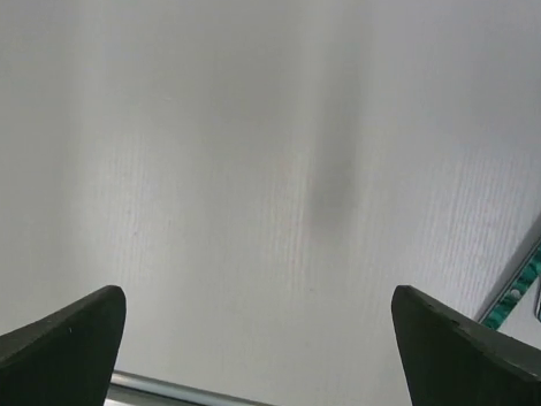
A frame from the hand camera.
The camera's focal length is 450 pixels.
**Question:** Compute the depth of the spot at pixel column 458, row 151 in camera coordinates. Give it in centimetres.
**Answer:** 31.0

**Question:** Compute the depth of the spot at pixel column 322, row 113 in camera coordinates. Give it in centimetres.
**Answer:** 32.6

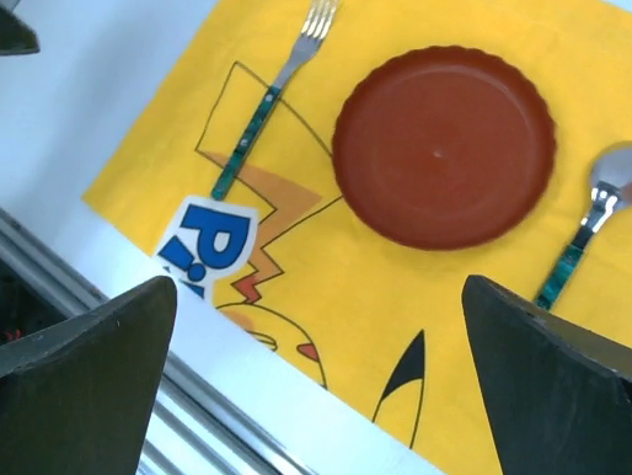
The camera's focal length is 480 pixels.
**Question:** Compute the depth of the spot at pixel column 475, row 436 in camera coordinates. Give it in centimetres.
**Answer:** 35.0

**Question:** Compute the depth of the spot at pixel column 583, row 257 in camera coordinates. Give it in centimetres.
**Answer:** 35.3

